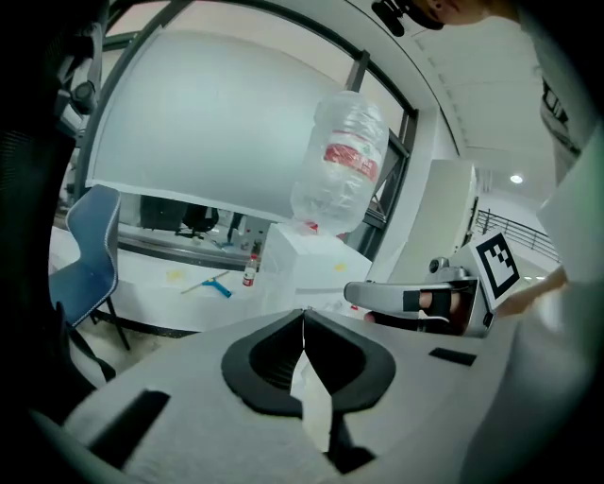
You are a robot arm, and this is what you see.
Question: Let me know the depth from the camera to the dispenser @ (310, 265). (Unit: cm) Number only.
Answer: 34.2

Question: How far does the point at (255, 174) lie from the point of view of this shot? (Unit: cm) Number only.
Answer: 84.5

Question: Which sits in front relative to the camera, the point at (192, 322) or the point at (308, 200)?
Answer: point at (308, 200)

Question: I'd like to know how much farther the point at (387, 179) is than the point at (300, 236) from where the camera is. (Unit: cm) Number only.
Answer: 93.7

